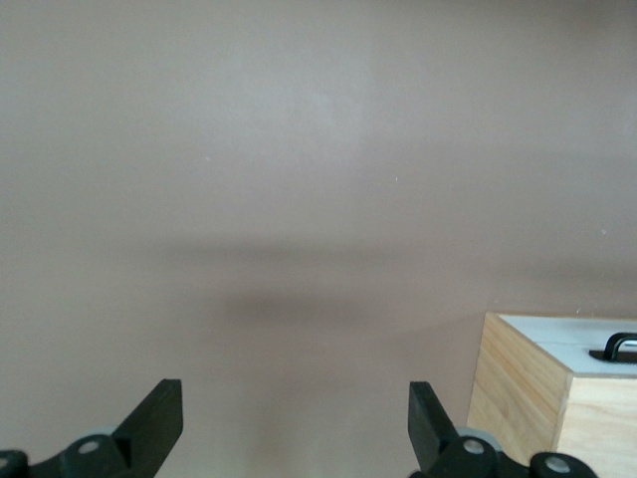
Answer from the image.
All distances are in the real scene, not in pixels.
(1) Measure how far pixel <553, 411> and pixel <41, 450> are from each other. Roughly is fine.
Solution: around 77 cm
(2) For this image, determine the depth of pixel <515, 253>. Roughly is fine.
Solution: around 62 cm
(3) Determine whether pixel <105, 458> or pixel <69, 106> is closer to the camera.
Solution: pixel <105, 458>
(4) Tell me how far into the scene pixel <41, 450> sits, measured from the camera. Roughly is fine.
Solution: around 62 cm
(5) Range to pixel <369, 193>? Roughly is fine.
Solution: around 58 cm
(6) Which has the larger depth value, pixel <553, 411> or pixel <517, 379>?
Solution: pixel <517, 379>
